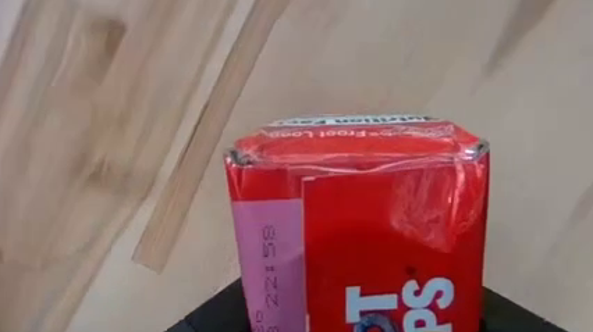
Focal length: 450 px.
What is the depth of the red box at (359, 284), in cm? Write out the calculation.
True size ≈ 3.7 cm
Opposite edges: (244, 284), (480, 284)
Size in pixels = 480 − 244 = 236 px
Distance from the camera = focal length × true size / size in pixels = 450 × 3.7 / 236 = 7.1 cm
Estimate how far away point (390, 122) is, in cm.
7.9
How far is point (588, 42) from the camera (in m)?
0.206
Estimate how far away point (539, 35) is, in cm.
20.5
